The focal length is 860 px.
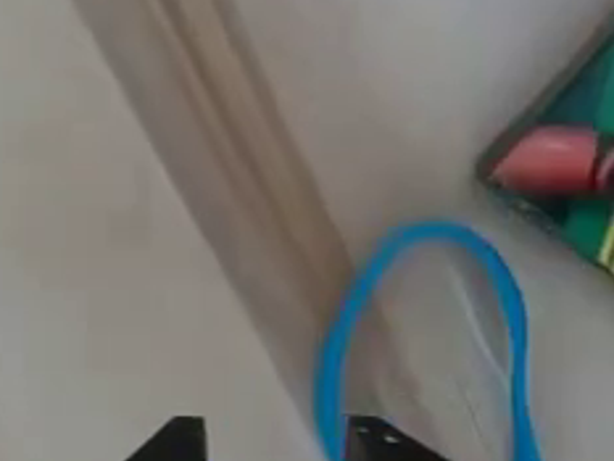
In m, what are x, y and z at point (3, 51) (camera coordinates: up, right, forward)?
(0.027, -0.046, 0.127)

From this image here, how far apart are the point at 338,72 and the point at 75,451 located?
0.08 m

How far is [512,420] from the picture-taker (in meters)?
0.15

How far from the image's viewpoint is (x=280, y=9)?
0.427ft

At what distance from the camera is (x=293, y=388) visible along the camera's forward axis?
14.4cm

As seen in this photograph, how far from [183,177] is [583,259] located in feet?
0.21

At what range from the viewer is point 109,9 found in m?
0.13

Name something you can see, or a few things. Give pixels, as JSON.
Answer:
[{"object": "blue band", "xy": [428, 354]}]

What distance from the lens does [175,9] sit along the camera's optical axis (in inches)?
5.06

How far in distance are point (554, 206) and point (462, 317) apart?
25 mm

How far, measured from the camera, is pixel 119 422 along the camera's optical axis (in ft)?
0.47

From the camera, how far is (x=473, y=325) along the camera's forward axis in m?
0.14

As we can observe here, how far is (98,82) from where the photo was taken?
13.0 cm

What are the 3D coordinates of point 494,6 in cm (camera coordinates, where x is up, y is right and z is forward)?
(3.3, 2.7, 13.3)
